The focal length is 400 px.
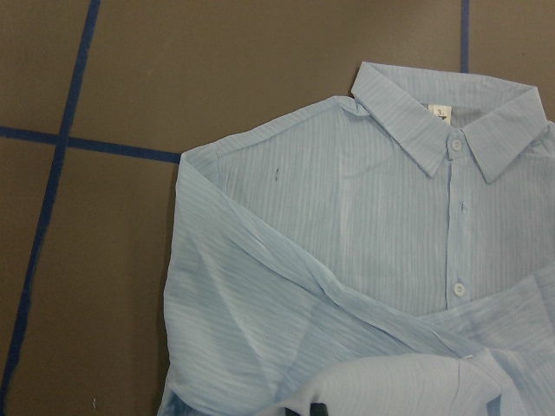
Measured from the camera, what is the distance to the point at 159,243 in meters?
0.372

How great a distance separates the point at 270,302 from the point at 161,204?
0.446 feet

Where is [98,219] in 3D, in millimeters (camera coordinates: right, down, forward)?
(-164, 9, 368)

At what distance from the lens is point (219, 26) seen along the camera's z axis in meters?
0.420

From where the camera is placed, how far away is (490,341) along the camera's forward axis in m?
0.396

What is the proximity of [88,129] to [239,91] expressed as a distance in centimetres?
15.0

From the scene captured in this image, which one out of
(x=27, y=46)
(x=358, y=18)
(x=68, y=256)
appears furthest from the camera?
(x=358, y=18)

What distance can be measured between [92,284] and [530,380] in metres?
0.422

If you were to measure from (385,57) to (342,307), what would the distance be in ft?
0.892

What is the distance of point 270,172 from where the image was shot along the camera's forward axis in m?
0.395

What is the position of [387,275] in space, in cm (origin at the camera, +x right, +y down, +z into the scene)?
(10.7, 6.3, 39.5)

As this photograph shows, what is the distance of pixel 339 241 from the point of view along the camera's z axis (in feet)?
1.286

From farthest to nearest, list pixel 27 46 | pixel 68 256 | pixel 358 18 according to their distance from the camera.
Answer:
pixel 358 18
pixel 27 46
pixel 68 256

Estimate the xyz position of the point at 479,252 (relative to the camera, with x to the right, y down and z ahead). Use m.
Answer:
(0.201, 0.042, 0.401)

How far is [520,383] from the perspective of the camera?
38.6 centimetres

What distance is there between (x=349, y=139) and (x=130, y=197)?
22.3 centimetres

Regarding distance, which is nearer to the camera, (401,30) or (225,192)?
(225,192)

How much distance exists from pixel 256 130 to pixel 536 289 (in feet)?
1.080

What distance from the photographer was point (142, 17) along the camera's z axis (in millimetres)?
410

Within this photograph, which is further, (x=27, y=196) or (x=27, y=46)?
(x=27, y=46)

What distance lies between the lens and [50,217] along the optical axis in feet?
1.192

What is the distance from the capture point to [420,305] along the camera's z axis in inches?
15.51

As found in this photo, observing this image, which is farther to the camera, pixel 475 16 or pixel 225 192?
pixel 475 16
